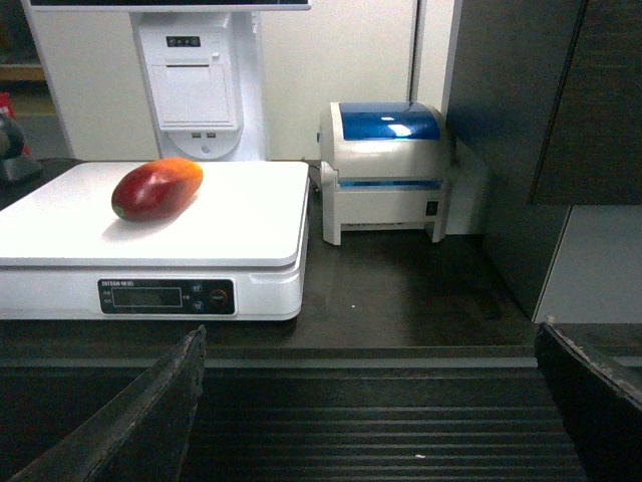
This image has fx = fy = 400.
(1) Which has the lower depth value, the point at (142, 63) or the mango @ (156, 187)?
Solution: the mango @ (156, 187)
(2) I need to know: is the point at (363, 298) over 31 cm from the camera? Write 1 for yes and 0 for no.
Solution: 1
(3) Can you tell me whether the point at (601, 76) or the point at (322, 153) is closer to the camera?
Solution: the point at (601, 76)
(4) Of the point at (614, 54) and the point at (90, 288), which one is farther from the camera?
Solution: the point at (90, 288)
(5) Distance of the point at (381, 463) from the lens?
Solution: 47.1 cm
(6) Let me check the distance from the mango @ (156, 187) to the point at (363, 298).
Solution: 25.0 cm
